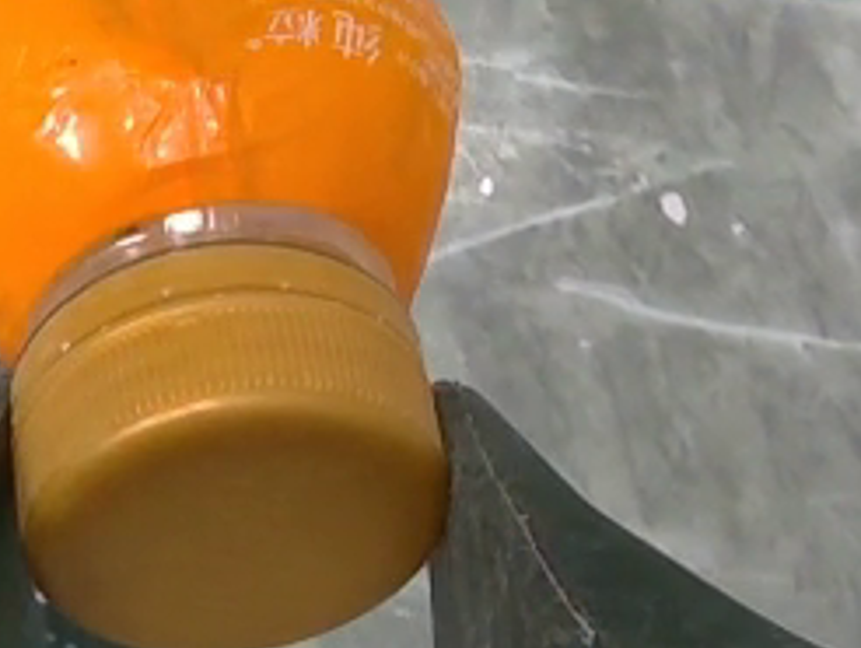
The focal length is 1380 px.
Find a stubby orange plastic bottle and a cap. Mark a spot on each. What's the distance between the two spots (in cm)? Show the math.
Stubby orange plastic bottle: at (187, 78), depth ≈ 13.3 cm
Cap: at (225, 415), depth ≈ 11.2 cm
Offset in the image plane ≈ 3.0 cm
Depth offset = 13.3 - 11.2 = 2.1 cm
Straight-line distance = √(offset in the image plane² + depth offset²) = √(3.0² + 2.1²) = 3.7 cm
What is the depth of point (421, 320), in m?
0.344
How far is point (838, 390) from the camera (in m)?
0.302
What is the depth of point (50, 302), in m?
0.128
